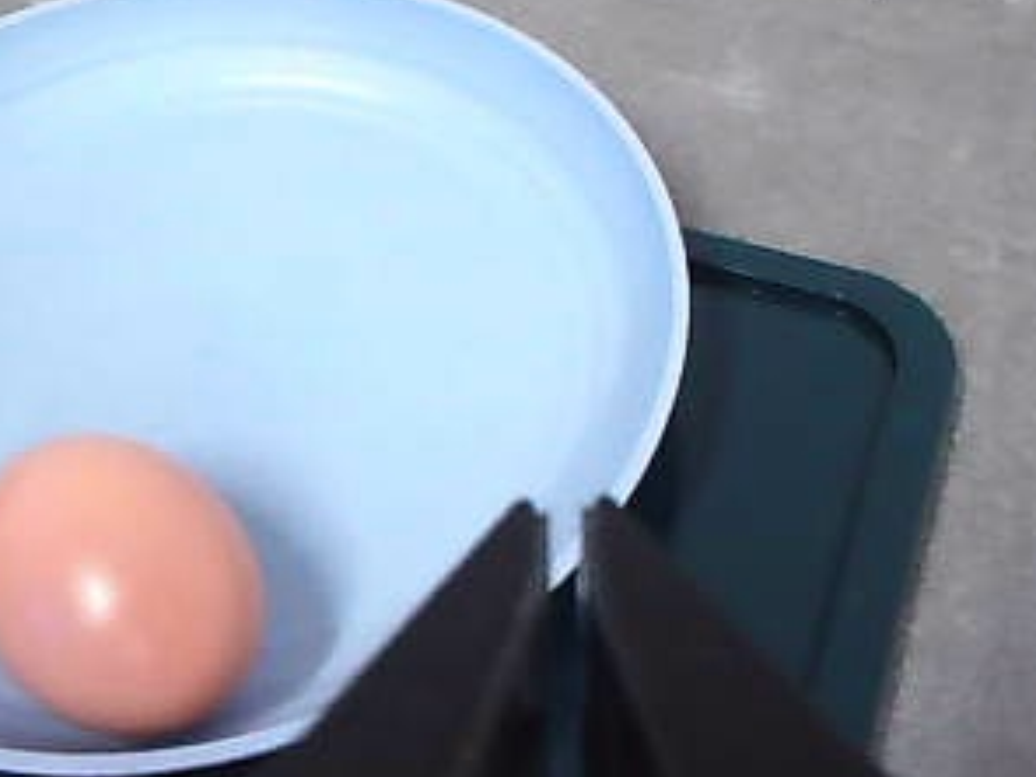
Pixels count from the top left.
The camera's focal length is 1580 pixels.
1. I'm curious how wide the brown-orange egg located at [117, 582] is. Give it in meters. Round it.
Roughly 0.05 meters.
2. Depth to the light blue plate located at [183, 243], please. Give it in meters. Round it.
Roughly 0.36 meters.
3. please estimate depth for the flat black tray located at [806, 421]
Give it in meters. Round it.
Roughly 0.33 meters.
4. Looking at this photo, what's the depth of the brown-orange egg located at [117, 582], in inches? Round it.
Roughly 10 inches.
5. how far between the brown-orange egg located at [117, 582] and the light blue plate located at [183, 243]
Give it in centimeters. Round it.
Roughly 11 centimeters.
